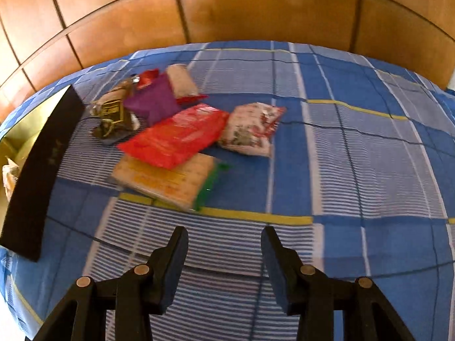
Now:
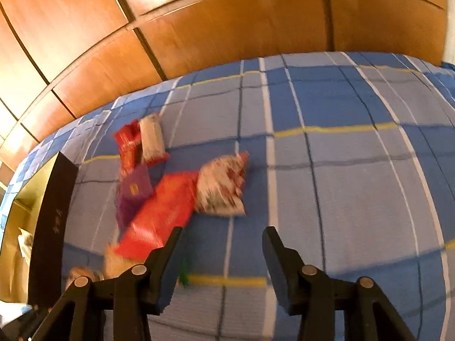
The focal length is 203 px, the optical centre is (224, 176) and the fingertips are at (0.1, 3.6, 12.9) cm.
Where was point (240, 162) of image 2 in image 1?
[275, 113]
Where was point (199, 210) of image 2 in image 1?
[222, 142]
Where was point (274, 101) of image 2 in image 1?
[305, 76]
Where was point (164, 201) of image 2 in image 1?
[189, 121]
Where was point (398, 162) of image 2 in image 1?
[409, 145]
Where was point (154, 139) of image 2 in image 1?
[181, 82]
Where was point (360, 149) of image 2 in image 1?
[379, 128]
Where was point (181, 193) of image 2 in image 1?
[210, 119]
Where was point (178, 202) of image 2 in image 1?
[204, 125]
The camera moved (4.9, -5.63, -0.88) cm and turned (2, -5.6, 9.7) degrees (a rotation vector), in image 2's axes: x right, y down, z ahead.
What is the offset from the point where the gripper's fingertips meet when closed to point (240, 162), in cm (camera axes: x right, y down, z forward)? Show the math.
In image 1: (275, 113)
Lens distortion: too large to triangulate
Estimated depth ≈ 19.3 cm
Right of the camera = (x - centre x) · depth / focal length = (240 - 224) · 19.3 / 203 = 1.5 cm
Down from the camera = (y - centre y) · depth / focal length = (162 - 176) · 19.3 / 203 = -1.3 cm
Offset = (right, down, depth) - fingertips = (1.5, -1.3, 19.3) - (0.1, 3.6, 12.9) = (1.4, -4.9, 6.4) cm
Between the fingers? no
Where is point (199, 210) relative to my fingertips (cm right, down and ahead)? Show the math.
In image 1: (222, 142)
Lens distortion: small
With the camera's turn undone = (222, 142) rotated by (-2, 5.6, -9.7) degrees = (237, 148)
Parallax in y = 148 - 210 = -62 px
Pixels from centre = 148 - 176 = -28 px
Depth = (focal length · move down - pixels from centre · move ahead) / parallax = (203 · (-5.63) - (-28) · (-0.88)) / (-62) = (-1142.89 - 24.64) / (-62) = -1167.53 / (-62) = 18.8 cm
Right of the camera = (x - centre x) · depth / focal length = (199 - 224) · 18.8 / 203 = -2.3 cm
Down from the camera = (y - centre y) · depth / focal length = (210 - 176) · 18.8 / 203 = 3.1 cm
Offset = (right, down, depth) - fingertips = (-2.3, 3.1, 18.8) - (0.1, 3.6, 12.9) = (-2.4, -0.5, 5.9) cm
Between the fingers? no
